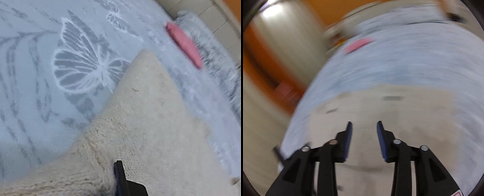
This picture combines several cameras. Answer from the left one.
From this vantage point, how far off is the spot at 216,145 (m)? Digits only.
0.386
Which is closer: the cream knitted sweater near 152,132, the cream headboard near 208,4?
cream knitted sweater
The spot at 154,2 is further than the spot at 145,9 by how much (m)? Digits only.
0.712
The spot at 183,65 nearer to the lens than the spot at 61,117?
No.
